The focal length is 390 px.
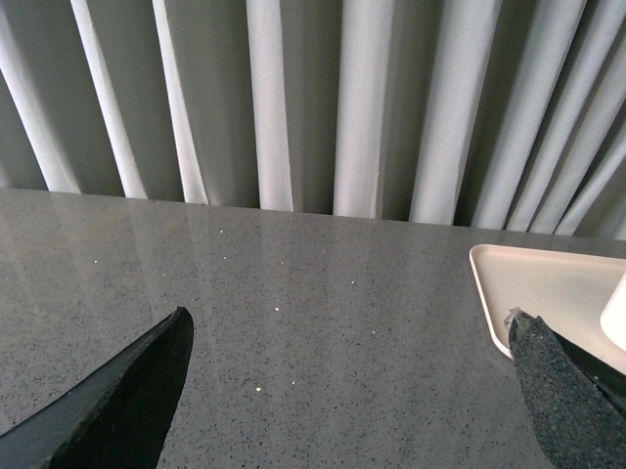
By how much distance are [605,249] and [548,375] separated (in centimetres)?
65.4

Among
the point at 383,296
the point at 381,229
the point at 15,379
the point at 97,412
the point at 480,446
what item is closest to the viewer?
the point at 97,412

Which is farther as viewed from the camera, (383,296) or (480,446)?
(383,296)

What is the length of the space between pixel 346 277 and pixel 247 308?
138 mm

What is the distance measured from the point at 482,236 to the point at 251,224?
0.371 meters

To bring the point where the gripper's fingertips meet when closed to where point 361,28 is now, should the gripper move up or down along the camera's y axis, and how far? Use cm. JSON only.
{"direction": "up", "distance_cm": 29.5}

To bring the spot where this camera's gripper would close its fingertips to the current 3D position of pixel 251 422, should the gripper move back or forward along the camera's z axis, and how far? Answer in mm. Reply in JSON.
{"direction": "forward", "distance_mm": 232}

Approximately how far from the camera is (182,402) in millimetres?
349

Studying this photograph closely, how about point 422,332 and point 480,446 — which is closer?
point 480,446

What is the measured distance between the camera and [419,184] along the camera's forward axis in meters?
0.634

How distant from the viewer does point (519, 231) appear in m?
0.643

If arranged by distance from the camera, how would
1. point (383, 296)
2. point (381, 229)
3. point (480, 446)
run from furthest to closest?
point (381, 229) → point (383, 296) → point (480, 446)

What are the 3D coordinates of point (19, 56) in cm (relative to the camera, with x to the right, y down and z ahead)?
(-43.8, -27.6, 57.9)

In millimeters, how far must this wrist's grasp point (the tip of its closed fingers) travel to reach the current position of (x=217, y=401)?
294

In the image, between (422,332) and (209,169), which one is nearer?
(422,332)

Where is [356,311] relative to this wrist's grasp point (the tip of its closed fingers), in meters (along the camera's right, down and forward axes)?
(0.043, 0.062, 0.359)

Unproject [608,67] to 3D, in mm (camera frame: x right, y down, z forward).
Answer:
(369, -215, 482)

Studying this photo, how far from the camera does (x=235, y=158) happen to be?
66.9cm

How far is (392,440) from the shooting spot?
32.4 cm

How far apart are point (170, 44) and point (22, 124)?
351mm

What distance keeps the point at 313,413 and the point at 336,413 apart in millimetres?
21

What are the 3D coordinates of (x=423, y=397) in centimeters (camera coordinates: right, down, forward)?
(10.3, 14.6, 36.1)

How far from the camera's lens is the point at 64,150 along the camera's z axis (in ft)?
2.201

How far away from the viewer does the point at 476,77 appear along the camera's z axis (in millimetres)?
511

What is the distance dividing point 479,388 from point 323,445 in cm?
16.2

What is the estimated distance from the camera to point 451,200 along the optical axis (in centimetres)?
63.0

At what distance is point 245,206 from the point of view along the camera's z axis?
0.713m
